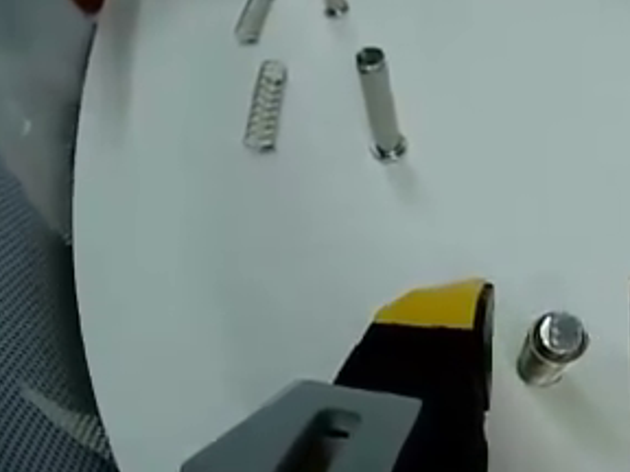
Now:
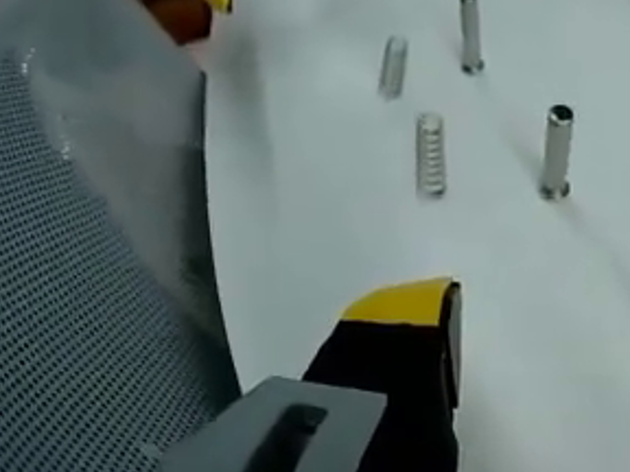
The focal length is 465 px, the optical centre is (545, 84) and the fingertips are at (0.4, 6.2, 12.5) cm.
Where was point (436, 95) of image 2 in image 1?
[291, 40]
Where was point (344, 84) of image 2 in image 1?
[207, 31]
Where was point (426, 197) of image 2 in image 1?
[256, 153]
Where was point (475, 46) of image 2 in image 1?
out of view
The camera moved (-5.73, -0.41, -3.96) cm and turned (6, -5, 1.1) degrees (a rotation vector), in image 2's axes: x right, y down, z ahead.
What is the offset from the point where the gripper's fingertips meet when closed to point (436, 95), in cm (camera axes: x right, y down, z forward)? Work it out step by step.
In image 1: (291, 40)
Lens distortion: too large to triangulate
Depth ≈ 30.3 cm
Right of the camera ≈ -7.3 cm
Down from the camera ≈ 0.7 cm
Offset = (right, down, depth) - fingertips = (-7.3, 0.7, 30.3) - (0.4, 6.2, 12.5) = (-7.7, -5.5, 17.8) cm
Between the fingers? no
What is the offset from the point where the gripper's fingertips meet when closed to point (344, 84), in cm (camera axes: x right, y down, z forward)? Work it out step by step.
In image 1: (207, 31)
Lens distortion: too large to triangulate
Depth ≈ 30.7 cm
Right of the camera ≈ -14.2 cm
Down from the camera ≈ 0.0 cm
Offset = (right, down, depth) - fingertips = (-14.2, 0.0, 30.7) - (0.4, 6.2, 12.5) = (-14.6, -6.2, 18.2) cm
Between the fingers? no
